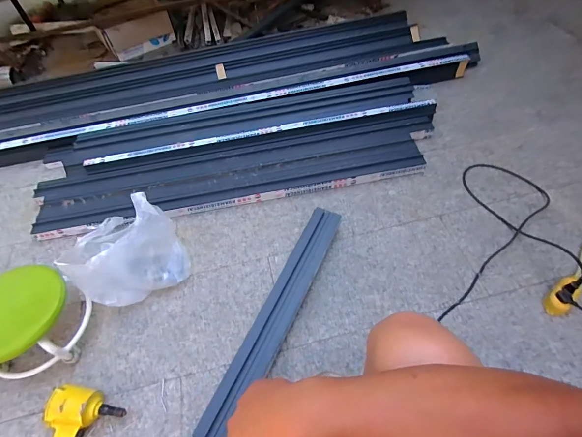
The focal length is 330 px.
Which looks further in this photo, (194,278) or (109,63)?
(109,63)

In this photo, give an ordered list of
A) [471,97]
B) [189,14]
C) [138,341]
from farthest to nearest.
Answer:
[189,14] → [471,97] → [138,341]

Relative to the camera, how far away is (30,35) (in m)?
2.110

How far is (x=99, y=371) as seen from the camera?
901 millimetres

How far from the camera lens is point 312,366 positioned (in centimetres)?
86.4

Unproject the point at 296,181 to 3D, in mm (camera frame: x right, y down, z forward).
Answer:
(21, -139, 1223)

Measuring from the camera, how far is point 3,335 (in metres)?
0.802

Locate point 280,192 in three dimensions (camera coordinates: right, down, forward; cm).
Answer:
(-3.7, -9.7, 120.7)

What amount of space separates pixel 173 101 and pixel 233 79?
0.328 metres

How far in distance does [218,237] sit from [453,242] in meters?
0.779

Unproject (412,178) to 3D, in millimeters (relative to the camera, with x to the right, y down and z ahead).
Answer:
(454, -150, 1223)

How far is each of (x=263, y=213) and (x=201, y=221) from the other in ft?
0.738

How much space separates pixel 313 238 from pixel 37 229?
991mm

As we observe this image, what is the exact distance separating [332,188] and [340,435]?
977mm

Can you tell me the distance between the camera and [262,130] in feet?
4.374

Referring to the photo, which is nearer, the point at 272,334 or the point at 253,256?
the point at 272,334

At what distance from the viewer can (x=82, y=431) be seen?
79.9cm

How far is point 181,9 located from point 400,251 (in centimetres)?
210.6

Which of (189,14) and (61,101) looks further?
(189,14)

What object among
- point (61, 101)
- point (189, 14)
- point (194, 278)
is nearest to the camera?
point (194, 278)

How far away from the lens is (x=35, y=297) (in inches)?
34.44

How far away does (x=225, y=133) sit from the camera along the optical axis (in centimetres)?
133.7

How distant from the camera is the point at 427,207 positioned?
1148 millimetres
